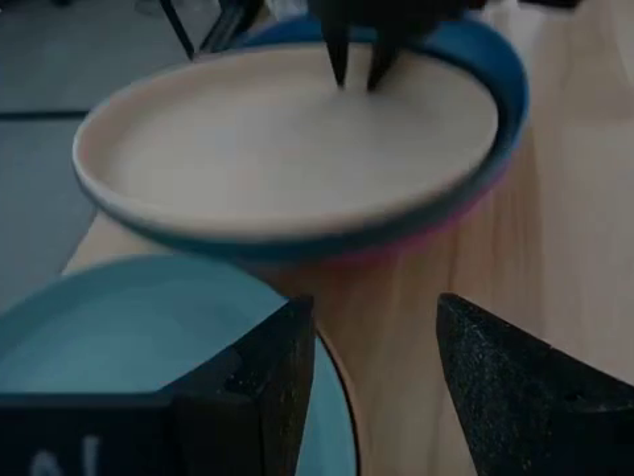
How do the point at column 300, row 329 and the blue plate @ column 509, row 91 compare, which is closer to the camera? the point at column 300, row 329
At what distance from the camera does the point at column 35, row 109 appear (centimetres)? 219 centimetres
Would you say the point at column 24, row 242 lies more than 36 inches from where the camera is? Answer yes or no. yes
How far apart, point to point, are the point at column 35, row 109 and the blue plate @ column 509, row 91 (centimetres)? 254 centimetres
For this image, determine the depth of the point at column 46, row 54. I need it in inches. 99 inches
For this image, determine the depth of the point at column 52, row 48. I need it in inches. 100 inches
